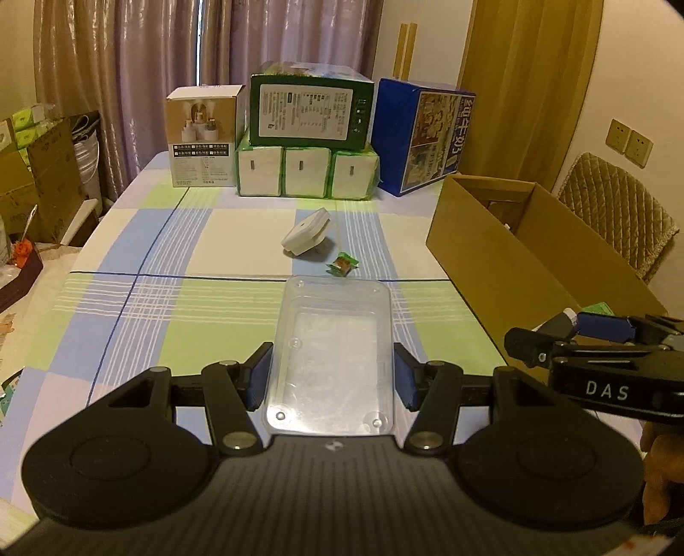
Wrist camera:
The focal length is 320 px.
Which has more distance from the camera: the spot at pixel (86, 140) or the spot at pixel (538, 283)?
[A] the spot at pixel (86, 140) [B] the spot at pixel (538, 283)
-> A
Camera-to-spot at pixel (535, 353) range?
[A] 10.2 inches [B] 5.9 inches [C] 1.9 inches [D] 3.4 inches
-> B
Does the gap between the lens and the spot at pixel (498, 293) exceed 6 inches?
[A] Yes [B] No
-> A
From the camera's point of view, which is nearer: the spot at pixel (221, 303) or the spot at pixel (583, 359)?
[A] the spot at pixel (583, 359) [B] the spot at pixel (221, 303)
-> A
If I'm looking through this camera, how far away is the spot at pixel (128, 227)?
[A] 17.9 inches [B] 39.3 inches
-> A
